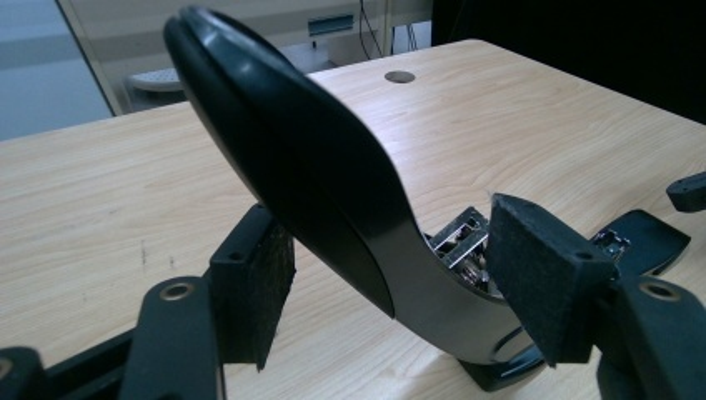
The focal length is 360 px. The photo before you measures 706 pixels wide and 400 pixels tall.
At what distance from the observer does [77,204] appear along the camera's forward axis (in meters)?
0.351

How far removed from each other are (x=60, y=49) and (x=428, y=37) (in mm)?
1538

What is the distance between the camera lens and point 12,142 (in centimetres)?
43.5

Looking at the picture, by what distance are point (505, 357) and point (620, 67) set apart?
1.207 metres

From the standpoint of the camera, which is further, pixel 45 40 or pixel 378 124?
pixel 45 40

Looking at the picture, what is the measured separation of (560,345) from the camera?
7.3cm

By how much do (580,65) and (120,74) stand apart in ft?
5.133

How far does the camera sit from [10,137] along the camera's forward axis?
45.24 inches

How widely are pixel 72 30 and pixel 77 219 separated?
1131mm

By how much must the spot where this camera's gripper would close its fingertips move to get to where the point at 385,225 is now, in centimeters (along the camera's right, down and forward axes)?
(-0.4, -0.3, -4.7)

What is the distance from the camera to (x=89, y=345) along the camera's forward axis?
24.3 cm

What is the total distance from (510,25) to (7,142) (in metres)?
1.483

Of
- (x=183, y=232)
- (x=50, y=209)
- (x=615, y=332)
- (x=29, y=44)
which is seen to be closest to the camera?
(x=615, y=332)

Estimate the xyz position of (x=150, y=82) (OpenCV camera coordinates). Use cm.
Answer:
(-100.0, -57.7, 177.0)

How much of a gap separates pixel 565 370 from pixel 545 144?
0.923ft

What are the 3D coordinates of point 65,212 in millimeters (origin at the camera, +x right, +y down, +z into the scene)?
(-274, 12, 341)

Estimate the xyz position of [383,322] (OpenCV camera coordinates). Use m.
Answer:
(0.021, 0.087, 0.257)

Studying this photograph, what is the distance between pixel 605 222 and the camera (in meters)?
0.331

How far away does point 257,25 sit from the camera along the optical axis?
1455 mm

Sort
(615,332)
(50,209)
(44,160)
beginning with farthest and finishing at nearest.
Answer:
1. (44,160)
2. (50,209)
3. (615,332)

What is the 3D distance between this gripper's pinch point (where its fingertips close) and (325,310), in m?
0.170

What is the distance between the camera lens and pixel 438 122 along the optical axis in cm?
46.8

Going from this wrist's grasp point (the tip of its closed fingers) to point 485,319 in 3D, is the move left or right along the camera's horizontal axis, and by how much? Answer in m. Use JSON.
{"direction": "right", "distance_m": 0.038}

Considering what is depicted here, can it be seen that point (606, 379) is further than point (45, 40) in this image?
No

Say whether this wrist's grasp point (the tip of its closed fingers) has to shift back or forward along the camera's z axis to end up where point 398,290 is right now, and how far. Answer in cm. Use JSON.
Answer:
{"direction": "back", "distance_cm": 3.2}

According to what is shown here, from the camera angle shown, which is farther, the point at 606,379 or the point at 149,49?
the point at 149,49

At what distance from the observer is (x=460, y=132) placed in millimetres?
449
